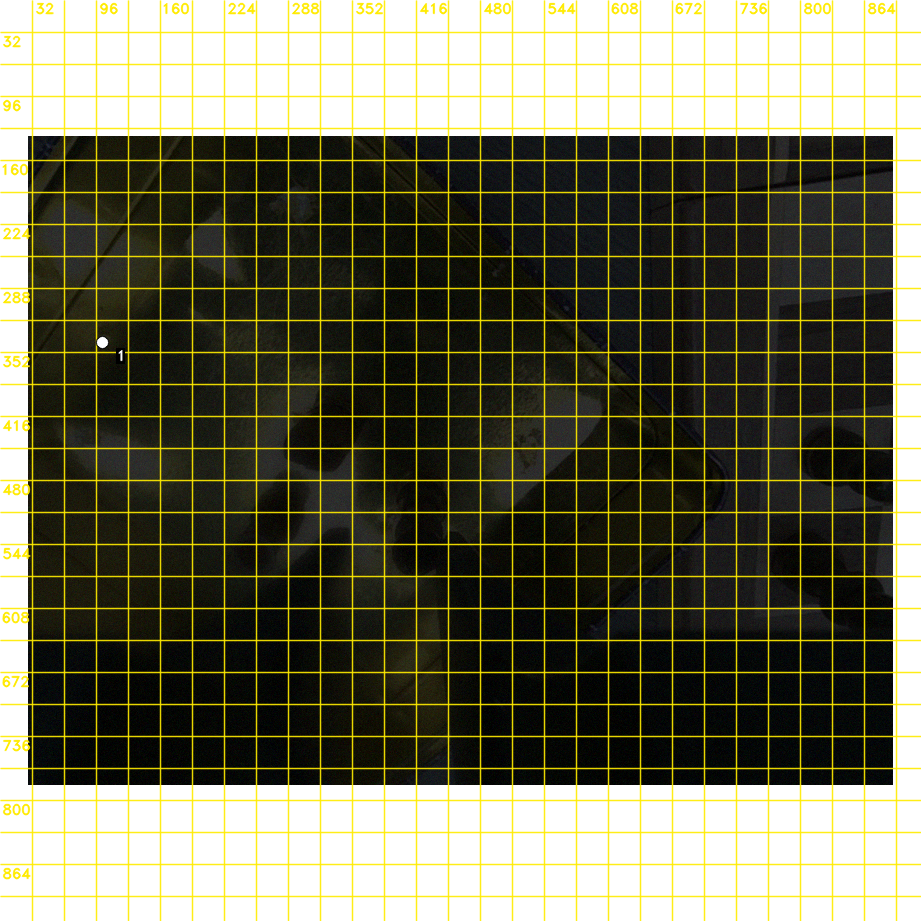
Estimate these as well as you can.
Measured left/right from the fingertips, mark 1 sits 9.1 centimetres to the left.
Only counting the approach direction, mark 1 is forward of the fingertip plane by 6.9 centimetres.
